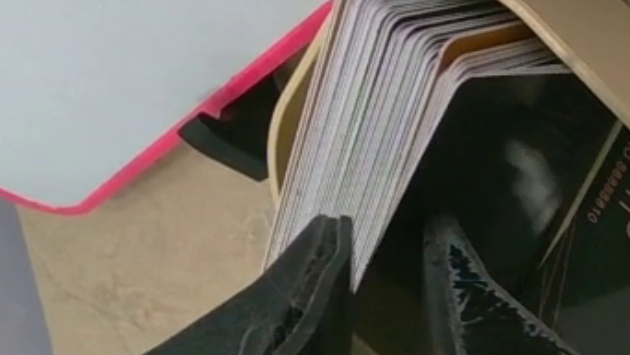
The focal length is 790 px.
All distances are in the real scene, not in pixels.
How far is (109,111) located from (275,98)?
5.5 centimetres

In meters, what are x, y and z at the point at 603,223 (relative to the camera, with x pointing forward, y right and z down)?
(0.173, 0.065, 0.011)

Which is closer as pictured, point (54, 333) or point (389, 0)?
point (389, 0)

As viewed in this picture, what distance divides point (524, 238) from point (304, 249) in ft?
0.246

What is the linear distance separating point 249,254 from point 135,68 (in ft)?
0.328

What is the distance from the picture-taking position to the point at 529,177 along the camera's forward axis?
0.173 m

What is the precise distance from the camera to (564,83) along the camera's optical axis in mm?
163

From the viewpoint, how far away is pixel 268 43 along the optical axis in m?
0.209

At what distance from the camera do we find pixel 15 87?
263 mm

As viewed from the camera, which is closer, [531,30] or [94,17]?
[531,30]

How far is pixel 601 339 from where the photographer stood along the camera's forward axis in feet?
0.603

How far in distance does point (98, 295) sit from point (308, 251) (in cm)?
31.2

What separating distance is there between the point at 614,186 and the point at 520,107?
2.8 centimetres

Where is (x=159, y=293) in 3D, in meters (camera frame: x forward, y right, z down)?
(0.370, -0.067, 0.050)

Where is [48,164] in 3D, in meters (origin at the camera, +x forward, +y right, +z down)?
(0.307, -0.096, -0.006)

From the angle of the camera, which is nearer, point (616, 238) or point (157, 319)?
point (616, 238)

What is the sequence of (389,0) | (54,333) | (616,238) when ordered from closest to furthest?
(389,0) < (616,238) < (54,333)

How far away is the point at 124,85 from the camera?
245mm

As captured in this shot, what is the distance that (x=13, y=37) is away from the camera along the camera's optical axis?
0.238 m

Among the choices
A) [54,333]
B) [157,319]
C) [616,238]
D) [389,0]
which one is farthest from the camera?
[54,333]

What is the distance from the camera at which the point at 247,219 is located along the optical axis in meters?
0.302

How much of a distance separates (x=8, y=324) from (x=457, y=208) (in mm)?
394

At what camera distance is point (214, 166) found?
305 mm
